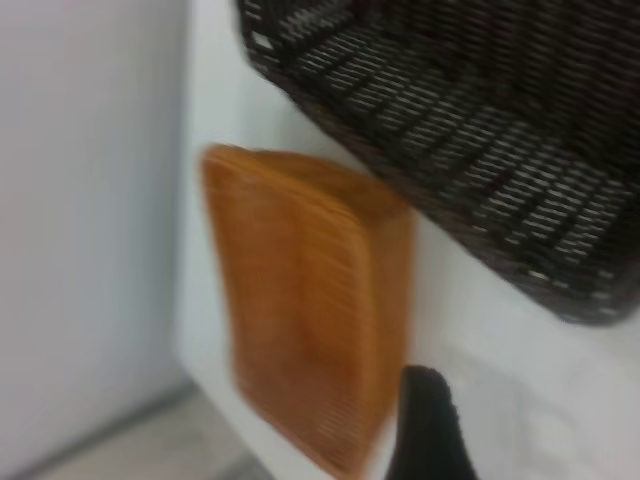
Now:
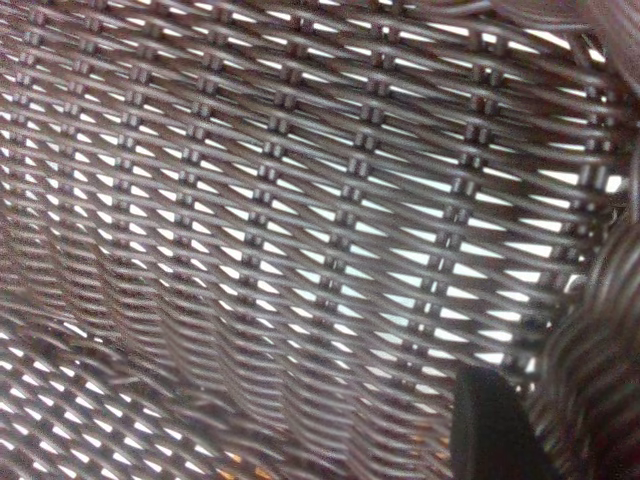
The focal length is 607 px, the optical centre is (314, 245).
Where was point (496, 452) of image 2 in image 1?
on the gripper
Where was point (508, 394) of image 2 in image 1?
on the gripper
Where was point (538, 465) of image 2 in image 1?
on the gripper
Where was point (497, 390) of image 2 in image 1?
on the gripper
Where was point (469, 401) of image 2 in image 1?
on the gripper
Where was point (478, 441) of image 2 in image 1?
on the gripper
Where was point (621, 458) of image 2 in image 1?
on the gripper
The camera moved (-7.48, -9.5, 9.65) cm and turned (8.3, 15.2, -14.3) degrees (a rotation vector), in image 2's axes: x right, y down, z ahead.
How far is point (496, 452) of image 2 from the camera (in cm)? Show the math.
In image 1: it moves with the camera, so can't triangulate
Estimated depth ≈ 9.1 cm
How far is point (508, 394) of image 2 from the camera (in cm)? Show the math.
In image 1: it moves with the camera, so can't triangulate
Estimated depth ≈ 10.9 cm
